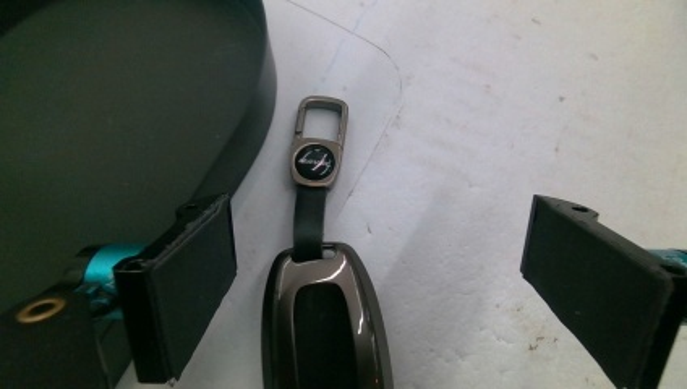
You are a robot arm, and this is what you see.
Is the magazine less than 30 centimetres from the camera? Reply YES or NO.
magazine not found
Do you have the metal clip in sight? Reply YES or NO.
YES
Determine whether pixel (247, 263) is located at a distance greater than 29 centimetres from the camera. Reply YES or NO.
NO
